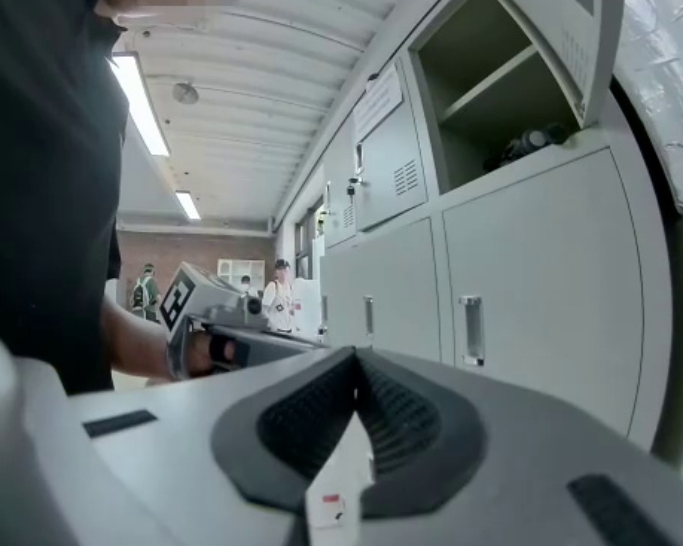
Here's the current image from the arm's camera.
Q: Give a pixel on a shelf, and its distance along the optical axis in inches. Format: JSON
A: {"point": [499, 85], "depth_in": 10.6}
